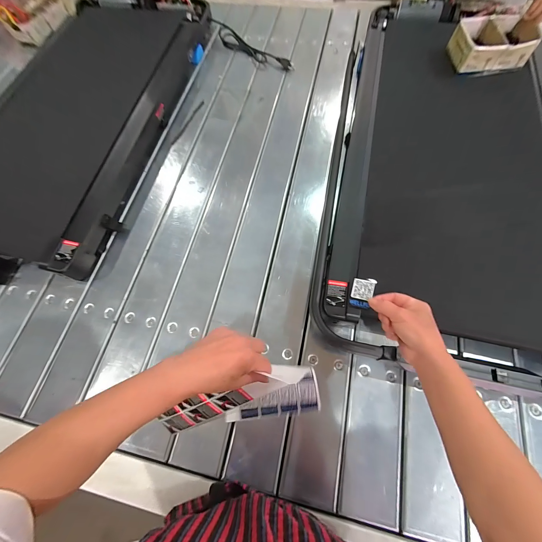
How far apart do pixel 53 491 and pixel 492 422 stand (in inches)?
16.99

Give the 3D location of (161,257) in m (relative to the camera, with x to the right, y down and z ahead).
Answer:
(-0.265, -0.033, 0.631)

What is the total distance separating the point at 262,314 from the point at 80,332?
1.327 feet

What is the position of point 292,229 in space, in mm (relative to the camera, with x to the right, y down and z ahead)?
(53, -101, 638)

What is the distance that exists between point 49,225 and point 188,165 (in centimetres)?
58.0

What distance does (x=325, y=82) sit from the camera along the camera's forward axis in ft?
2.827

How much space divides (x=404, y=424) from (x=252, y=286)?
391mm

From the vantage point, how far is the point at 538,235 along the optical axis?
50.9 centimetres

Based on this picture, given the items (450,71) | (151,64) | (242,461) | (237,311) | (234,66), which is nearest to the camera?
(242,461)

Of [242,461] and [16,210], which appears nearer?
[242,461]

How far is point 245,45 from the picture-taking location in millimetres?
961

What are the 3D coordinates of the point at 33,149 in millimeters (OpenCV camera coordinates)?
(-782, -401, 856)

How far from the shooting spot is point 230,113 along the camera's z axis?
0.819 meters

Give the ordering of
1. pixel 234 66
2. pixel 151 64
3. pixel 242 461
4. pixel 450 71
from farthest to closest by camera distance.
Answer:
pixel 234 66, pixel 151 64, pixel 450 71, pixel 242 461

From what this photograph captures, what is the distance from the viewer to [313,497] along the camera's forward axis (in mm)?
435

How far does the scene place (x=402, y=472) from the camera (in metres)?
0.442

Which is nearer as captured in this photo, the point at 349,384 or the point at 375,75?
the point at 349,384

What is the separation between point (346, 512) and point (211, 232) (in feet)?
1.995

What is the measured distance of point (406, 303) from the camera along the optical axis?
382 millimetres

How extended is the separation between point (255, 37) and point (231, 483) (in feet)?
4.380

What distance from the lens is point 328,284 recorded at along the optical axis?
1.655 feet

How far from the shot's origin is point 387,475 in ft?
1.453

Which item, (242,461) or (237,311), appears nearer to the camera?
(242,461)
